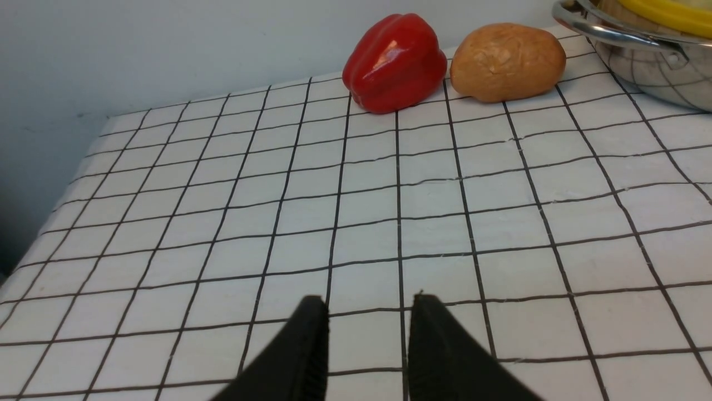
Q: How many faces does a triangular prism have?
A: Five faces
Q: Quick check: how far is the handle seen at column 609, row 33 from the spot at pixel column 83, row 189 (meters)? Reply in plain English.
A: It comes to 0.465 metres.
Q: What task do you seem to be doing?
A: Probably handling food items on a table
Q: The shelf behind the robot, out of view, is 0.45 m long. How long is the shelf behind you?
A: 0.45 m
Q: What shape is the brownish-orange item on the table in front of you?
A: It is a rounded, roughly oval shape.
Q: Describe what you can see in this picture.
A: A dark gripper points over a white table surface with a black grid pattern, with a red pepper, a brownish-orange potato-like item and part of a shiny metal container near the far edge.
